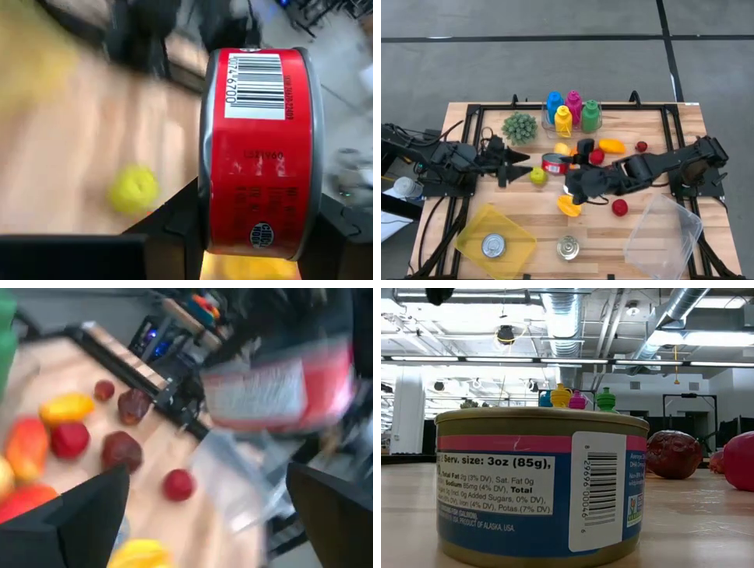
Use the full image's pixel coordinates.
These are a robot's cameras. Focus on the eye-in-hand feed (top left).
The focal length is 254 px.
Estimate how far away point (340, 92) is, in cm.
440.8
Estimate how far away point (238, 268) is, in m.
0.404
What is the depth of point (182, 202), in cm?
7.6
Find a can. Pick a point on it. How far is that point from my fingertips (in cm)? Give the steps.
Where the fingertips would meet: pixel (245, 184), depth ≈ 10.9 cm
Can: pixel (259, 148), depth ≈ 6.9 cm
Forward = object depth - fingertip depth = 6.9 - 10.9 = -4.0 cm
Right of the fingertips ≈ 0.0 cm
Down from the fingertips ≈ -1.7 cm
Straight-line distance = √(forward² + right² + down²) = √((-4.0)² + 0.0² + (-1.7)²) = 4.3 cm
